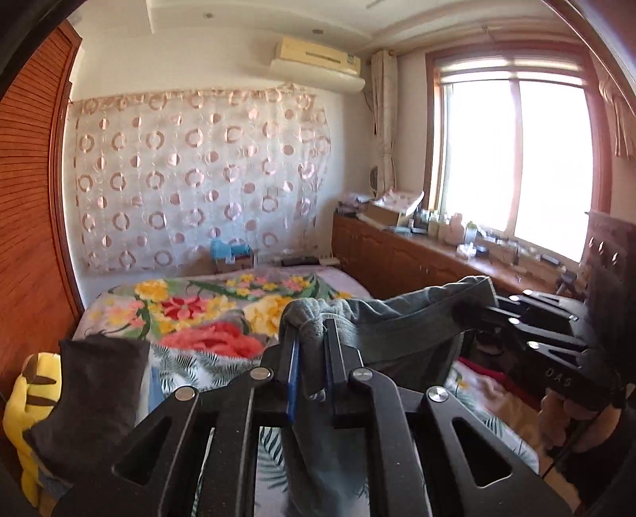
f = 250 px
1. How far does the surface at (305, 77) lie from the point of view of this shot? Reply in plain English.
Looking through the camera, the surface at (305, 77) is about 158cm away.
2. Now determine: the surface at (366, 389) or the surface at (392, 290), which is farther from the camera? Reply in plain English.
Between the surface at (392, 290) and the surface at (366, 389), the one that lies farther from the camera is the surface at (392, 290).
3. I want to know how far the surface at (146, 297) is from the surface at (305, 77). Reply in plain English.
The Euclidean distance from the surface at (146, 297) to the surface at (305, 77) measures 194cm.
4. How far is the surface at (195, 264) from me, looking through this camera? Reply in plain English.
Relative to the camera, the surface at (195, 264) sits at a depth of 179cm.
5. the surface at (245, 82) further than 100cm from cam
Yes
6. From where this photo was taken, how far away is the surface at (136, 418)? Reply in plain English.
In camera coordinates, the surface at (136, 418) has a depth of 17cm.
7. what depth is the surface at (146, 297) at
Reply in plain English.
The distance between the lens and the surface at (146, 297) is 95cm.
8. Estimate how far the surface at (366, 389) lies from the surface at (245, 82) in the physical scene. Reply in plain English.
The actual distance between the surface at (245, 82) and the surface at (366, 389) is close to 211cm.
